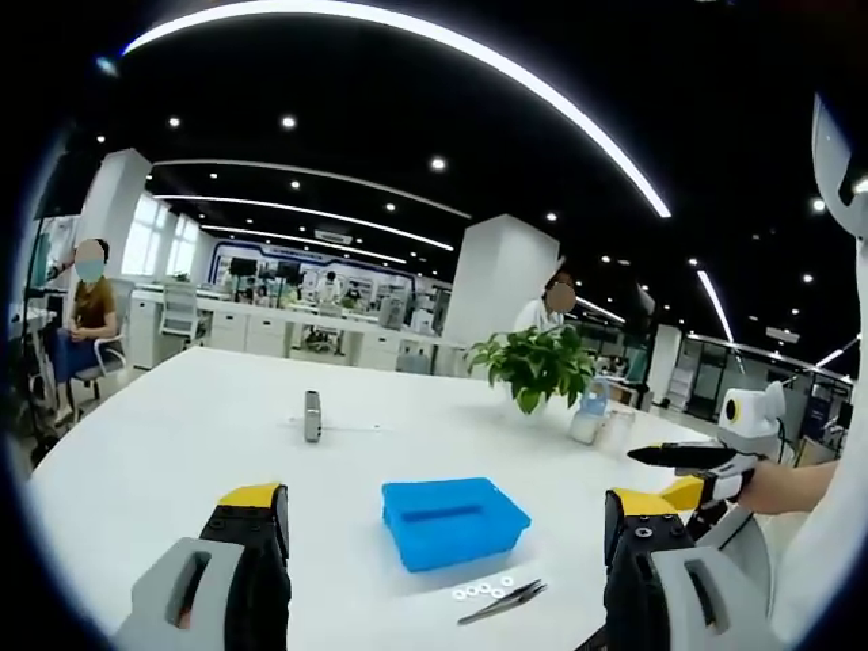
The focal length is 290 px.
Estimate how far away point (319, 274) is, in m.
5.152
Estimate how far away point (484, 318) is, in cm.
318.8
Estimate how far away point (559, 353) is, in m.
0.760
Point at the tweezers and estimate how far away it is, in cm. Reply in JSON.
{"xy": [525, 593], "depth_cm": 23.1}
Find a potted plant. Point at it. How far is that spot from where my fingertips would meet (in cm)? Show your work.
Where the fingertips would meet: pixel (458, 485), depth ~ 11.6 cm
Potted plant: pixel (544, 365), depth ~ 76.1 cm
Ahead = object depth - fingertip depth = 76.1 - 11.6 = 64.5 cm
Right of the fingertips ~ 25.6 cm
Down from the fingertips ~ -2.0 cm
Distance = sqrt(ahead**2 + right**2 + down**2) = sqrt(64.5**2 + 25.6**2 + (-2.0)**2) = 69.4 cm
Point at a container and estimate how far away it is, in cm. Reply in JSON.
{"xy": [456, 521], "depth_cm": 35.8}
